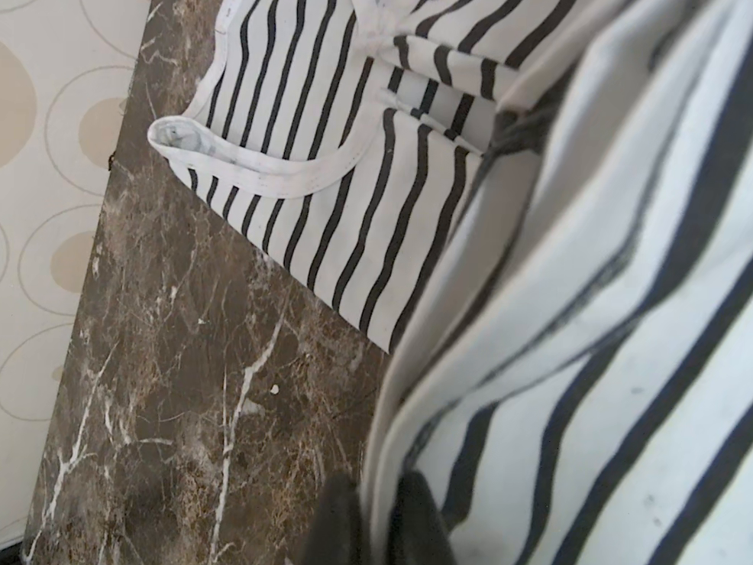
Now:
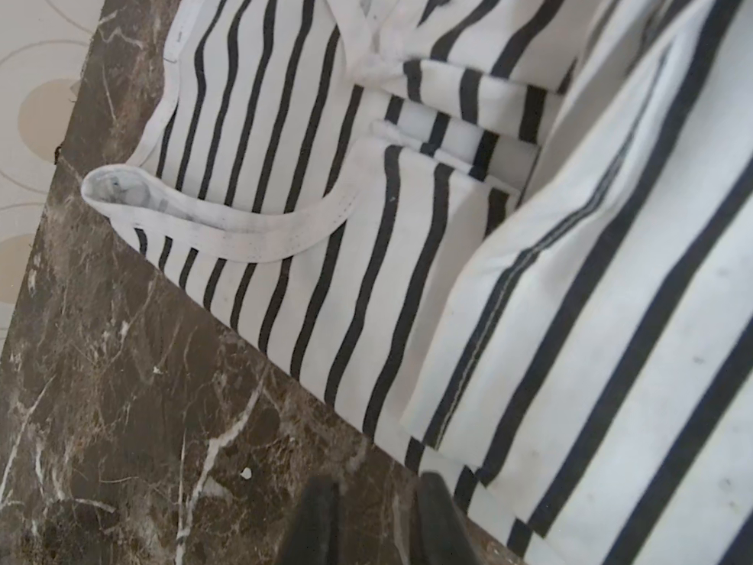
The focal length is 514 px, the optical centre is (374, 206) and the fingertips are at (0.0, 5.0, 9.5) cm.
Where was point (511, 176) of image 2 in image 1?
[475, 138]
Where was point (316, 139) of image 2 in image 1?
[335, 101]
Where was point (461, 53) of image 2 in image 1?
[438, 32]
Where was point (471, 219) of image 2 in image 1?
[444, 167]
